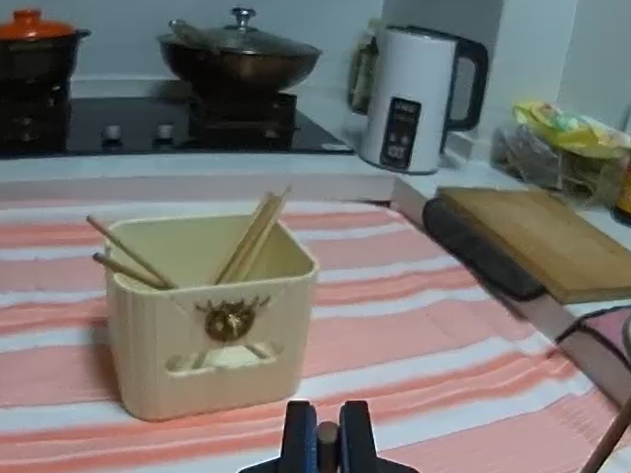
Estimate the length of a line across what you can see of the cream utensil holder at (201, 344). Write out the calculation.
Physical size ~ 16.1 cm
Edge pixels: (109, 322), (310, 311)
Size in pixels = sqrt((310 - 109)**2 + (322 - 311)**2) = 201 px
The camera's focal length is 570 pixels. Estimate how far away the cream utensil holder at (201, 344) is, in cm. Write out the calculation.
Distance = focal length * physical size / size in pixels = 570 * 16.1 / 201 = 45.7 cm
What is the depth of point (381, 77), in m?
0.911
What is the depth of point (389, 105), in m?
0.910
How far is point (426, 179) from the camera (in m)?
0.939
